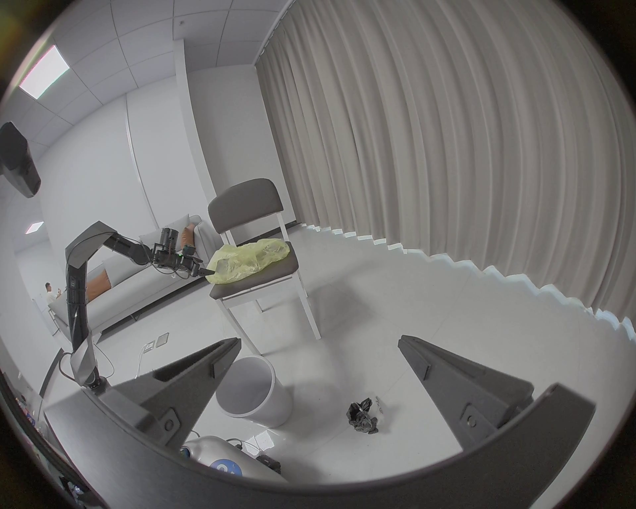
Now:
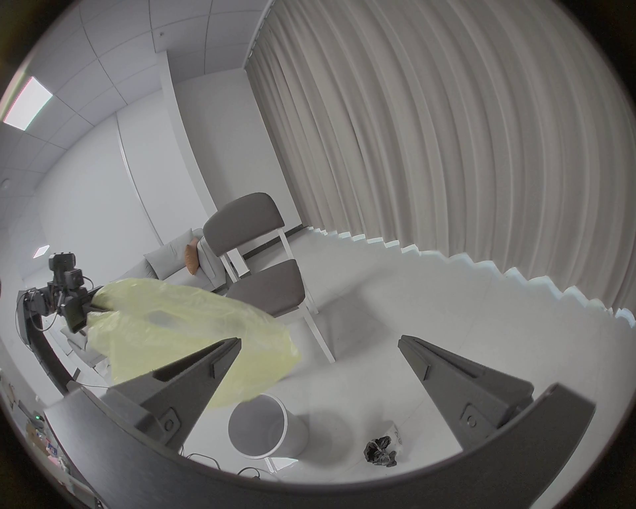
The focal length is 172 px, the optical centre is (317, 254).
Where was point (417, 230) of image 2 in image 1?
[402, 229]
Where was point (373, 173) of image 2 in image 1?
[367, 174]
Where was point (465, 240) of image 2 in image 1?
[446, 240]
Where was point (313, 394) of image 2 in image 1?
[299, 368]
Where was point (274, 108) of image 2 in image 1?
[279, 105]
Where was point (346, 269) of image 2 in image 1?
[336, 261]
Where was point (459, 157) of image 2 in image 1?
[445, 163]
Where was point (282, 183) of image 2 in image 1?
[280, 178]
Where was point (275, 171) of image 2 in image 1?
[274, 166]
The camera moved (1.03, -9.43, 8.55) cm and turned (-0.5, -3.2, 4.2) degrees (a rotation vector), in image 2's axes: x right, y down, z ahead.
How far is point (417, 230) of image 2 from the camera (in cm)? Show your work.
In image 1: (402, 229)
Lens distortion: too large to triangulate
Depth by eye ≈ 116.3 cm
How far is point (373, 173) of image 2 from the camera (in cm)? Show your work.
In image 1: (367, 174)
Lens distortion: too large to triangulate
Depth by eye ≈ 124.6 cm
